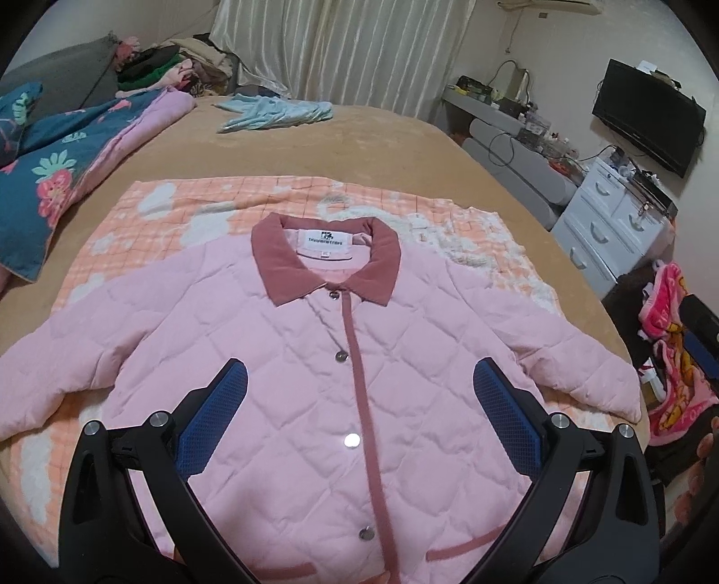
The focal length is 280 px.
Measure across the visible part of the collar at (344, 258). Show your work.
Physical size ≈ 21.4 cm
Edges: (255, 259), (399, 258)
Size in pixels = √((399 − 255)² + (259 − 258)²) = 144 px
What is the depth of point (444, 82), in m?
2.024
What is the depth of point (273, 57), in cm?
166.4
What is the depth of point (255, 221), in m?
0.464
